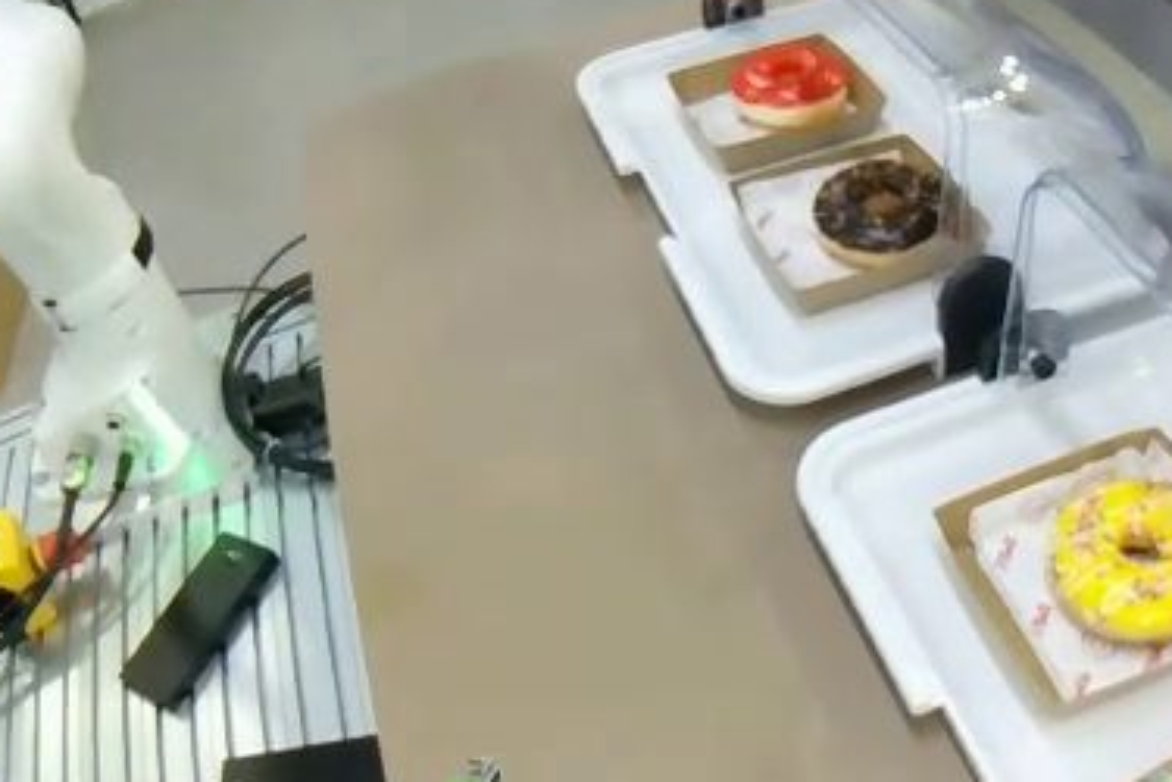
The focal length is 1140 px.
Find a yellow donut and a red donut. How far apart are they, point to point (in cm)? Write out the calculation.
Yellow donut: pixel (1142, 558), depth ≈ 54.7 cm
Red donut: pixel (789, 82), depth ≈ 85.4 cm
Difference across the image ≈ 39.0 cm
Depth difference = 85.4 − 54.7 = 30.7 cm
Total distance = √(difference across the image² + depth difference²) = √(39.0² + 30.7²) = 49.6 cm
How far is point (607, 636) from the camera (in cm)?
59.0
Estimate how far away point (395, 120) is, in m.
0.957
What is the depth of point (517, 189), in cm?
86.0
